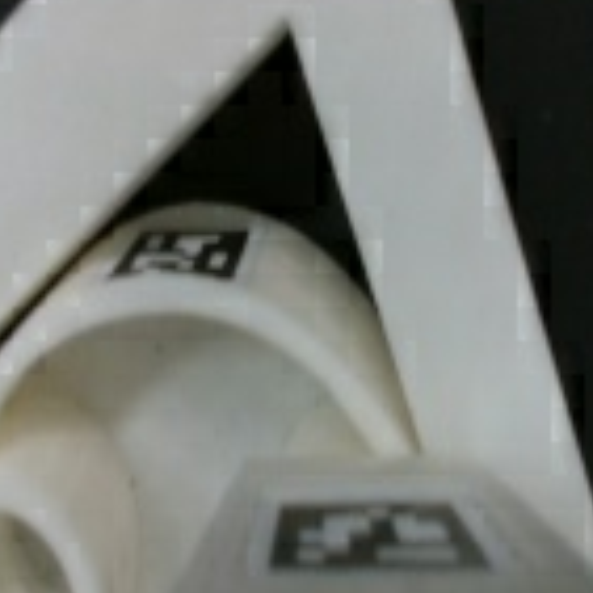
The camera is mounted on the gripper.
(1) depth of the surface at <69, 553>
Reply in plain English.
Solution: As far as I can tell, the surface at <69, 553> is 11.2cm from the camera.
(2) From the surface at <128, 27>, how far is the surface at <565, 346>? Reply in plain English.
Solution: Straight-line distance, the surface at <128, 27> to the surface at <565, 346>: 8.4cm.
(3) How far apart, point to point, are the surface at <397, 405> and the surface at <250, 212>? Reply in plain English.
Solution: The estimated distance from the surface at <250, 212> to the surface at <397, 405> is 4.1cm.
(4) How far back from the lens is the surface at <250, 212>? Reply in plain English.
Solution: The camera is separated from the surface at <250, 212> by 12.9cm.
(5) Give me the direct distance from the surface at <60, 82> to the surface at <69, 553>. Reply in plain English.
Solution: As the crow flies, the surface at <60, 82> to the surface at <69, 553> is 4.4cm.
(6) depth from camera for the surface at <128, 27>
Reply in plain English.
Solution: The surface at <128, 27> appears at a camera distance of 9.8cm.
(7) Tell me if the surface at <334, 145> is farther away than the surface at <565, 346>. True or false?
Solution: false
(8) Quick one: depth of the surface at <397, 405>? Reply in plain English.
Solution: Seen from the camera, the surface at <397, 405> lies at a depth of 10.1cm.
